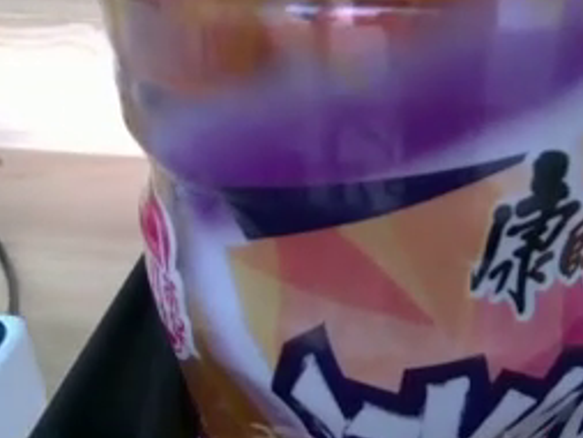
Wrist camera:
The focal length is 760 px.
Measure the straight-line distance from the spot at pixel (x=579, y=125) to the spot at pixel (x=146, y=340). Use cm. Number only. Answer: 5.9
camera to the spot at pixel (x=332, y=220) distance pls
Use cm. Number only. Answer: 6.6
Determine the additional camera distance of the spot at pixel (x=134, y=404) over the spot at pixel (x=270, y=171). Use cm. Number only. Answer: 2.2
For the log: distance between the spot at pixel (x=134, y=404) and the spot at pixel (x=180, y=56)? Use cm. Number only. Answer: 4.3
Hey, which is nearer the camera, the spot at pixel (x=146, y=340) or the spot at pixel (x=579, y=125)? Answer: spot at pixel (x=579, y=125)
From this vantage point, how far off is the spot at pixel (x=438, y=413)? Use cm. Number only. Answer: 7.3
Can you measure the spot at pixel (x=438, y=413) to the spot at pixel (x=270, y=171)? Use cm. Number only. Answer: 2.9
